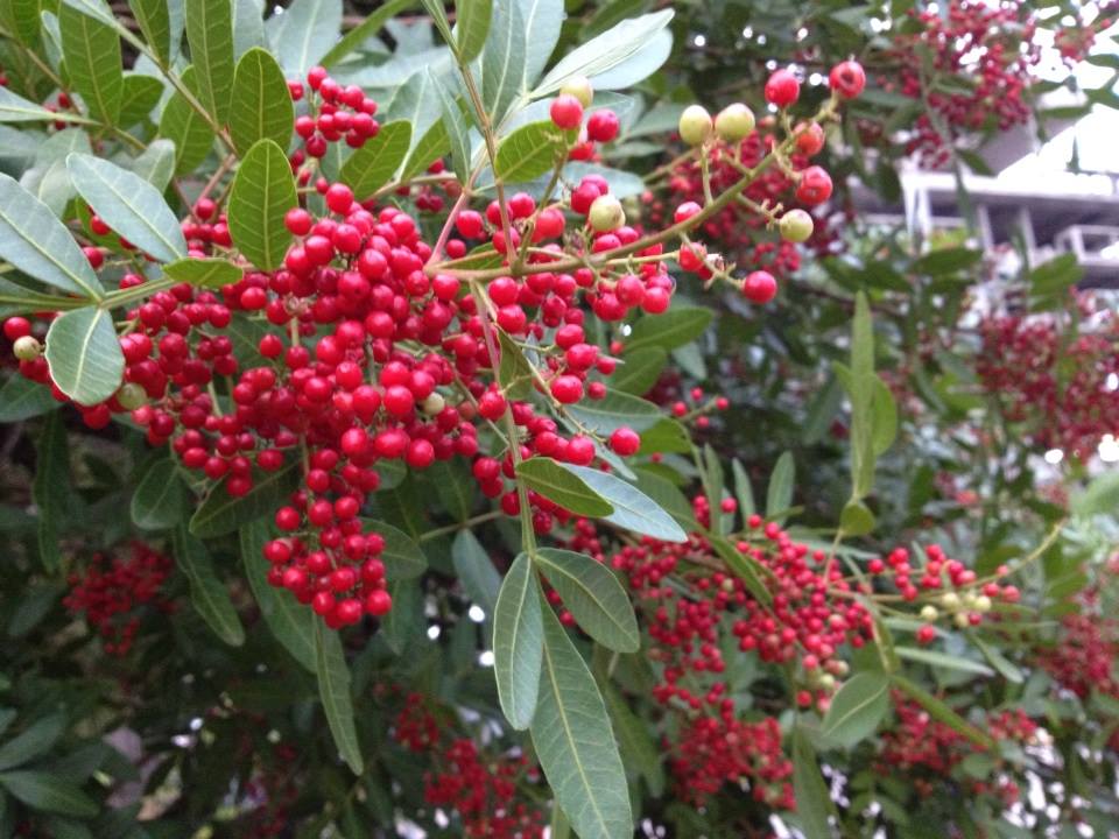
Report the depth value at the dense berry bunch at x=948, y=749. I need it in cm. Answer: Around 50.9 cm
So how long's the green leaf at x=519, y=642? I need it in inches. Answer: Around 1.3 in
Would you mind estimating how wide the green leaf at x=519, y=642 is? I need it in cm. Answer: Around 0.9 cm
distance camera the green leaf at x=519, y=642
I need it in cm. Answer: Around 25.5 cm
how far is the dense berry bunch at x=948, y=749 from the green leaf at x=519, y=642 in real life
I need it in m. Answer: Around 0.307 m
